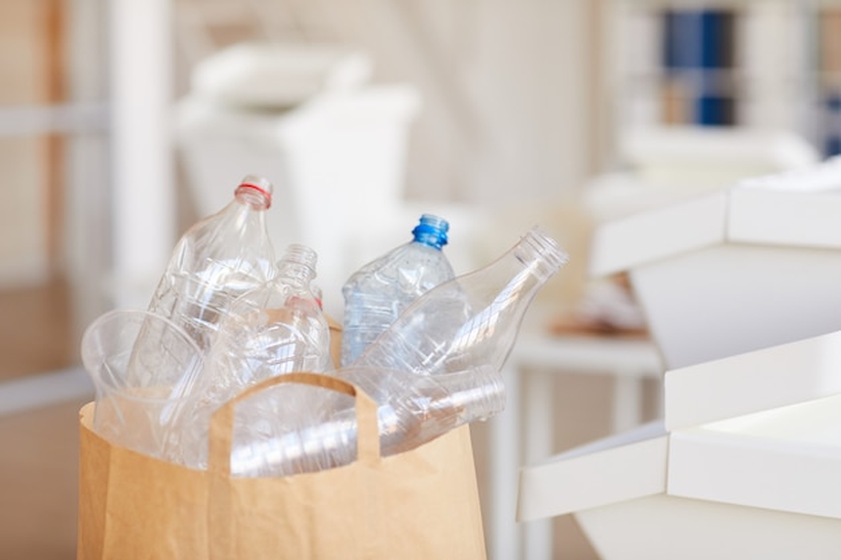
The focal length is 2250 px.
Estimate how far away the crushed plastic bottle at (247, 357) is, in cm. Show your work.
Endpoints: (309, 248), (185, 464)
Real span ≈ 17.5 cm
Apparent span = √((309 - 185)² + (464 - 248)²) = 249 px
Distance = focal length × real span / apparent span = 2250 × 17.5 / 249 = 158.1 cm
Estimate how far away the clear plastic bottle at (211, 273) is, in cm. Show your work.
Endpoints: (270, 183), (156, 313)
Real span ≈ 13.0 cm
Apparent span = √((270 - 156)² + (313 - 183)²) = 173 px
Distance = focal length × real span / apparent span = 2250 × 13.0 / 173 = 169.1 cm
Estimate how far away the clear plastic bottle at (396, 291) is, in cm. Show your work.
Endpoints: (446, 221), (343, 366)
Real span ≈ 13.4 cm
Apparent span = √((446 - 343)² + (366 - 221)²) = 178 px
Distance = focal length × real span / apparent span = 2250 × 13.4 / 178 = 169.4 cm
